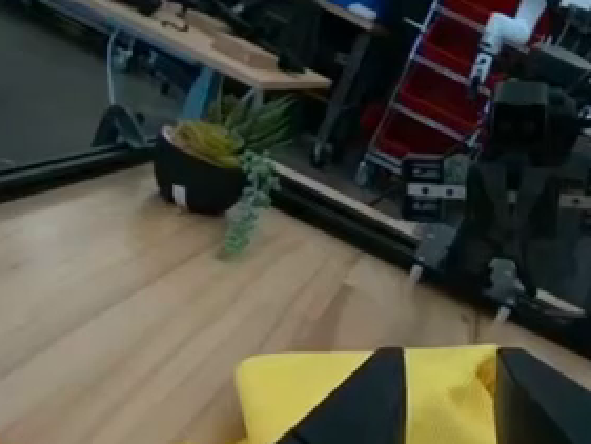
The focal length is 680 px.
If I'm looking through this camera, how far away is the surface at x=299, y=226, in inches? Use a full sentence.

The distance between the lens and the surface at x=299, y=226 is 30.4 inches.

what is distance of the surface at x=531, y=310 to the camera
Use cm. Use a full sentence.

The estimated depth of the surface at x=531, y=310 from the camera is 74.5 centimeters.

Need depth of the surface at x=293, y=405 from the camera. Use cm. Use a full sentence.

The estimated depth of the surface at x=293, y=405 from the camera is 36.5 centimeters.

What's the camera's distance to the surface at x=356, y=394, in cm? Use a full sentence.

Relative to the camera, the surface at x=356, y=394 sits at a depth of 8.3 centimeters.

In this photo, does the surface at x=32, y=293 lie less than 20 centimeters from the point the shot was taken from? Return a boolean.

false

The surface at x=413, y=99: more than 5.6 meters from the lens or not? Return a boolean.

false

